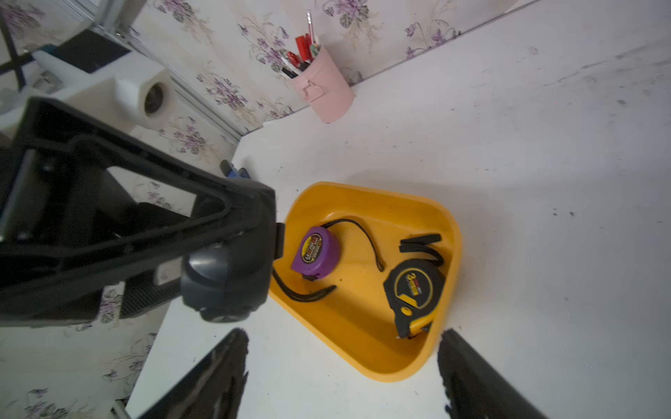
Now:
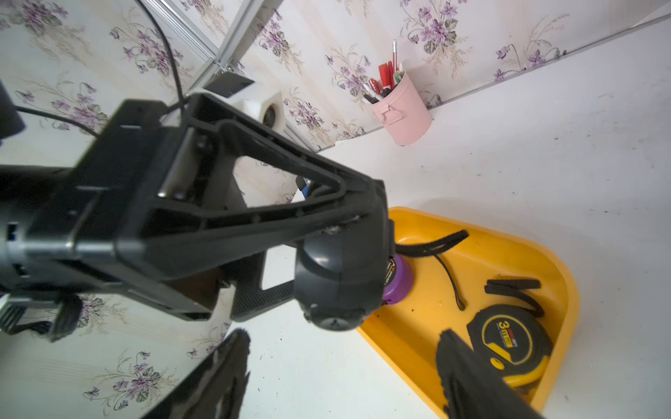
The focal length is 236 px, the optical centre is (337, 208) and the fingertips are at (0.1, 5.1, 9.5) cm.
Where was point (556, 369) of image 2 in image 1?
[447, 307]
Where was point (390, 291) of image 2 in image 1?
[317, 265]
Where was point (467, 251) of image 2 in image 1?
[384, 217]
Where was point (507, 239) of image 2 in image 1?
[414, 201]
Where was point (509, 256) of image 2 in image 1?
[416, 216]
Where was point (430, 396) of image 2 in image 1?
[354, 356]
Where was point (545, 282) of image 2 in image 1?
[444, 234]
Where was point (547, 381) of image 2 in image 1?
[438, 318]
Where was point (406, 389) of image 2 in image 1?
[337, 354]
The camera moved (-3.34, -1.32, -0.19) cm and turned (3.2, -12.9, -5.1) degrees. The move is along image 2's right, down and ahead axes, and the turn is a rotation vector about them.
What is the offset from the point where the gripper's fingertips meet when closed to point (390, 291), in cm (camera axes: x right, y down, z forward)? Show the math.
Same point in image 1: (317, 265)
Lens distortion: small
Corrected for the turn = (317, 265) rotated by (-3.2, 12.9, 5.1) degrees = (365, 280)
Shift in x = 365 - 390 = -25 px
Pixels from centre = 365 - 337 = 28 px
Depth = (focal length × move right - pixels from centre × move ahead) / shift = (236 × (-3.34) - 28 × (-0.19)) / (-25) = (-788.24 - (-5.32)) / (-25) = -782.92 / (-25) = 31.3 cm
Right of the camera ≈ 7.0 cm
Down from the camera ≈ 10.3 cm
From the fingertips = (right, down, depth) - fingertips = (7.0, 10.3, 31.3) - (0.1, 5.1, 9.5) = (6.9, 5.2, 21.8) cm
Between the fingers? no
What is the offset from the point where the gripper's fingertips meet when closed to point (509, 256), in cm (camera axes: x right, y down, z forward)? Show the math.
Same point in image 1: (416, 216)
Lens distortion: small
Corrected for the turn = (416, 216) rotated by (-3.2, 12.9, 5.1) degrees = (480, 241)
Shift in x = 480 - 509 = -29 px
Pixels from centre = 480 - 337 = 143 px
Depth = (focal length × move right - pixels from centre × move ahead) / shift = (236 × (-3.34) - 143 × (-0.19)) / (-29) = (-788.24 - (-27.17)) / (-29) = -761.07 / (-29) = 26.2 cm
Right of the camera ≈ 19.1 cm
Down from the camera ≈ 5.0 cm
From the fingertips = (right, down, depth) - fingertips = (19.1, 5.0, 26.2) - (0.1, 5.1, 9.5) = (19.0, -0.1, 16.7) cm
Between the fingers? no
